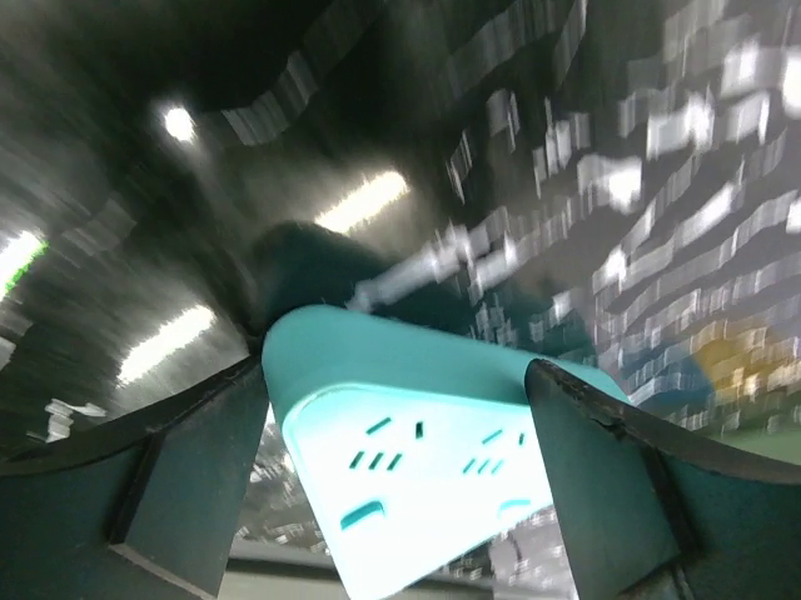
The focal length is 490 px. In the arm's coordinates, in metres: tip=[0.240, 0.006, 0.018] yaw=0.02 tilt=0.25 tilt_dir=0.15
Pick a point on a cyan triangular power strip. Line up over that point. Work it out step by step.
Cyan triangular power strip: pixel (404, 419)
Going straight down, the gripper lands at: (396, 367)
Offset right in the image ≈ -0.003 m
Offset up in the image ≈ 0.005 m, ignoring height (the point only appears below the landing spot because of the viewpoint)
Image right, in the arm's axes = (cos(yaw), sin(yaw)) = (cos(0.02), sin(0.02)) = (1.000, 0.020)
Image up, in the arm's axes = (-sin(yaw), cos(yaw)) = (-0.020, 1.000)
Move = offset right × image right + offset up × image up = -0.003 × (1.000, 0.020) + 0.005 × (-0.020, 1.000) = (-0.003, 0.005) m
New position = tip + move = (0.240, 0.006) + (-0.003, 0.005) = (0.237, 0.011) m
Distance to move = √((-0.003)² + 0.005²) = 0.006 m
Lined up to begin with (within 0.02 m)? 0.006 < 0.02, so yes
